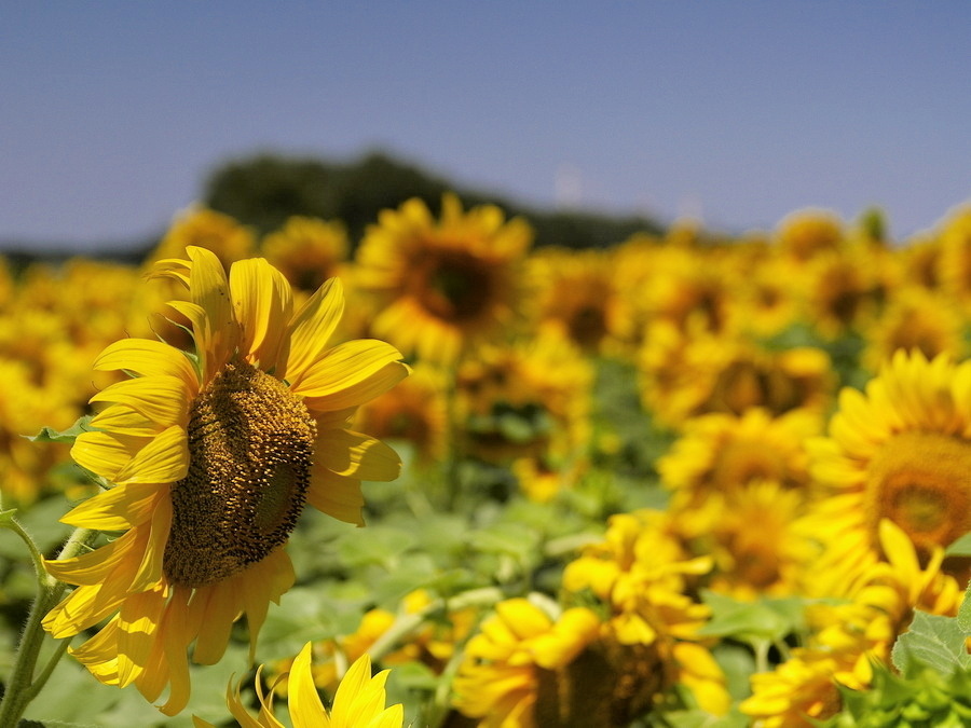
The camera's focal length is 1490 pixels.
**How far does the large sunflower in foreground located at (216,470) extend at its longest?**
~26.1 cm

**How far does the dark brown seed disc located at (238,477) extend at its longest?**
~12.4 cm

**What width must the gripper clear to close on the yellow petal located at (214,310)?**
~2.1 cm

**Where along the depth axis is the large sunflower in foreground located at (216,470), counting from the camera?**
~82.9 cm

